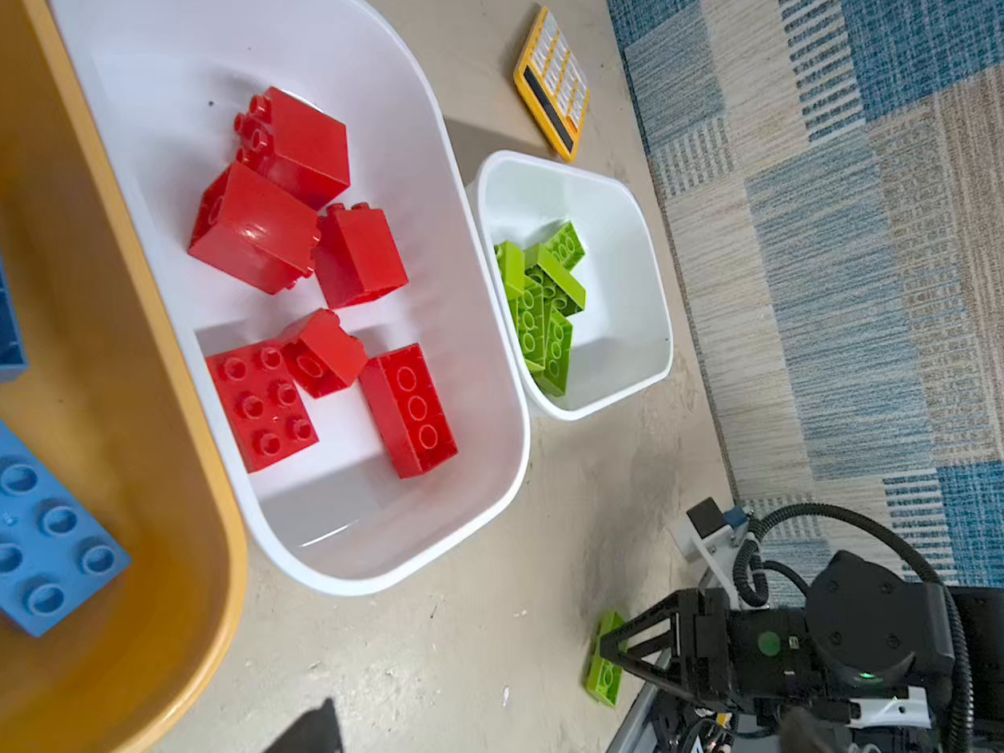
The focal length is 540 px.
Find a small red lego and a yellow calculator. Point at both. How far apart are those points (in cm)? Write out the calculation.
Small red lego: pixel (395, 377), depth ~ 29.1 cm
Yellow calculator: pixel (550, 81), depth ~ 49.8 cm
Gap in the image plane ~ 29.0 cm
Depth gap = 49.8 - 29.1 = 20.7 cm
Distance = sqrt(gap in the image plane**2 + depth gap**2) = sqrt(29.0**2 + 20.7**2) = 35.6 cm
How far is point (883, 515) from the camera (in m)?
0.730
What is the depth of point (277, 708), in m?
0.240
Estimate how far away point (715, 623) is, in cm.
37.4
